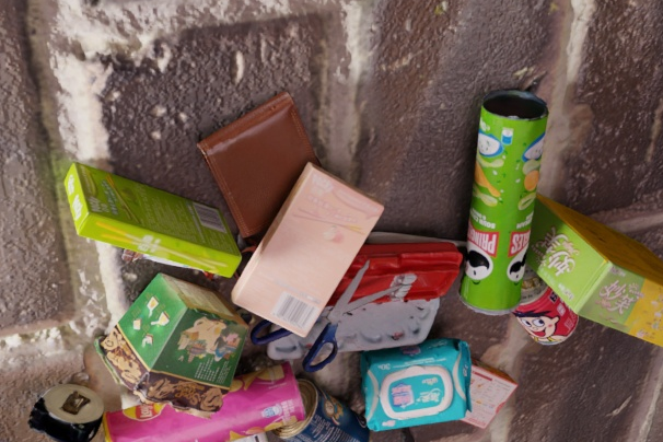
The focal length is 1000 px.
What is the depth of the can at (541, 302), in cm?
120.5
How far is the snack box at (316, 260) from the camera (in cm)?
98.7
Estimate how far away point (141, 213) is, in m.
0.91
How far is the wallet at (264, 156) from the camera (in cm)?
96.7
